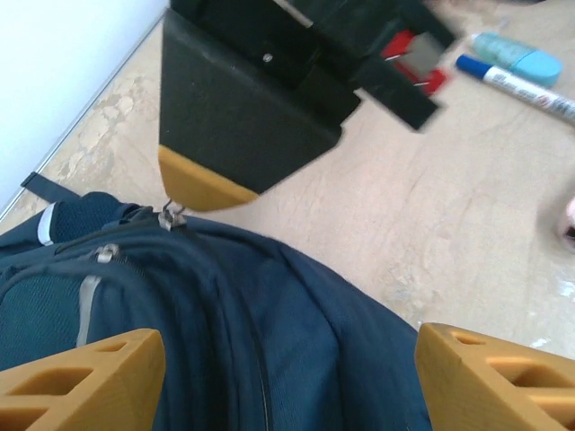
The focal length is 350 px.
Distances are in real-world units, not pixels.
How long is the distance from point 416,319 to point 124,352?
21.4cm

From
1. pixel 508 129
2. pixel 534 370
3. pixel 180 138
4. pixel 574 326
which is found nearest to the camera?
pixel 534 370

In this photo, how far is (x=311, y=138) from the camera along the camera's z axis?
0.323 ft

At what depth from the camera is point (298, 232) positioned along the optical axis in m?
0.31

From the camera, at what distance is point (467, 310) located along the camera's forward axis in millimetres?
237

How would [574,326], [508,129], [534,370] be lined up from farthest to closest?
1. [508,129]
2. [574,326]
3. [534,370]

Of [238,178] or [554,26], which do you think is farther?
[554,26]

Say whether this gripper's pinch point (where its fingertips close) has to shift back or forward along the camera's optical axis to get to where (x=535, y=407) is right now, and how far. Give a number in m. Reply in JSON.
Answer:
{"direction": "back", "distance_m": 0.038}

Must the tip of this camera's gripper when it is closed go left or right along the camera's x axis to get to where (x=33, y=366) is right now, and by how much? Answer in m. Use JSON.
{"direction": "left", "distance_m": 0.053}

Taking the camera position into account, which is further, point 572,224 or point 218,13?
point 572,224

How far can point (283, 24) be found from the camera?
84mm

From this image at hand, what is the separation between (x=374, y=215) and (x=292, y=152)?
20.6cm

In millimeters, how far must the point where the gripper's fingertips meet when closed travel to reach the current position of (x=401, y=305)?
180

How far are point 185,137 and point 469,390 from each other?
93 millimetres

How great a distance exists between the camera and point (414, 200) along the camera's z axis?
0.29 m

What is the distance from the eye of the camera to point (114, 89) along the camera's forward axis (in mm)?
518

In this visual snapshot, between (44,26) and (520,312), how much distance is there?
61.4cm

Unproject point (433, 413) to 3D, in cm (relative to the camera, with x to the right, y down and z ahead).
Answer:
(3.6, 4.8, 8.5)

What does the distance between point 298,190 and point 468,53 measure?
225 mm

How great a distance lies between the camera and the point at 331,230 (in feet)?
0.98

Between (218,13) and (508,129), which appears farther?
(508,129)

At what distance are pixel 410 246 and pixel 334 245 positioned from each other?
59 millimetres

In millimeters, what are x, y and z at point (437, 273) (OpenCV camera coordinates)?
(112, 42, 255)

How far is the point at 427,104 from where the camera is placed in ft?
0.30

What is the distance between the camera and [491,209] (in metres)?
0.27

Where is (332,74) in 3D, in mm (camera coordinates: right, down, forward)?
(13, -37, 92)

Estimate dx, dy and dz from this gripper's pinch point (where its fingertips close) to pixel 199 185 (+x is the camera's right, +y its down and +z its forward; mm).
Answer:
(-29, -44, 19)
